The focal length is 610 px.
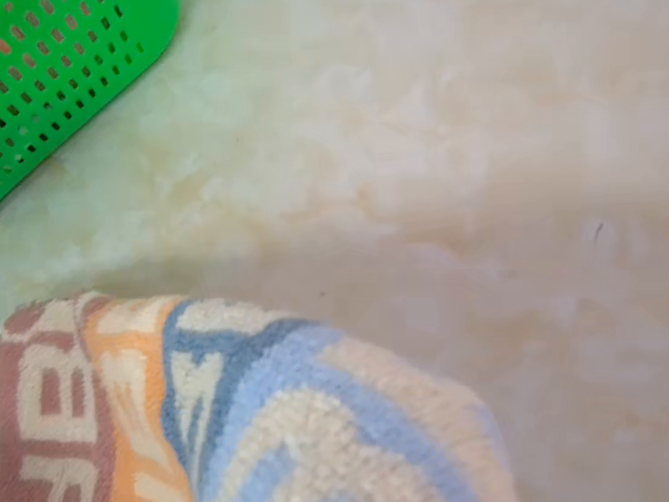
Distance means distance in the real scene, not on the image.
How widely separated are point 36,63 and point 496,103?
0.599 feet

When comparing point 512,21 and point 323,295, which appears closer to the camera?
point 323,295

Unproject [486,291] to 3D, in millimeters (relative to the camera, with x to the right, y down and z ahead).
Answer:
(54, 15, 226)

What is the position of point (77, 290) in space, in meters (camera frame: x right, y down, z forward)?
(-0.115, 0.017, 0.264)

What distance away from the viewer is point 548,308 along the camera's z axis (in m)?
0.22

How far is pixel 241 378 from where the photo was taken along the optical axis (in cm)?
10.9

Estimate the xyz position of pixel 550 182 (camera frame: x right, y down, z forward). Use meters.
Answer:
(0.078, -0.022, 0.238)

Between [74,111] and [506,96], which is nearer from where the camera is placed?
[506,96]

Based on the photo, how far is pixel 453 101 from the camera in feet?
0.86

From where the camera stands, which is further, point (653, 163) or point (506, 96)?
point (506, 96)

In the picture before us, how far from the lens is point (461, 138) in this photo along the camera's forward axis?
0.25 m

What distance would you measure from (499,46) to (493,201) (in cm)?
6.5

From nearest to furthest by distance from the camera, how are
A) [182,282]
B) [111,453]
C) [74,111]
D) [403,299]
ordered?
1. [111,453]
2. [403,299]
3. [182,282]
4. [74,111]

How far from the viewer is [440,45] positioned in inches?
10.77

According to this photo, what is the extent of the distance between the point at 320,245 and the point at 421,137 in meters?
0.06

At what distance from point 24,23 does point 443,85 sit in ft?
0.54

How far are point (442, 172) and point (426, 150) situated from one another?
1.2 centimetres

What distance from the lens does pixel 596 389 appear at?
204 mm

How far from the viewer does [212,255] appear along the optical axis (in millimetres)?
256

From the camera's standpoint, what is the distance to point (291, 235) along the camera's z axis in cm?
25.2

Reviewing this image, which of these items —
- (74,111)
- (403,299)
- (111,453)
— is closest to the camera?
(111,453)

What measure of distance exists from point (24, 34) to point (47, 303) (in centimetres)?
9.5

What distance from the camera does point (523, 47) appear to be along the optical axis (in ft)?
0.87
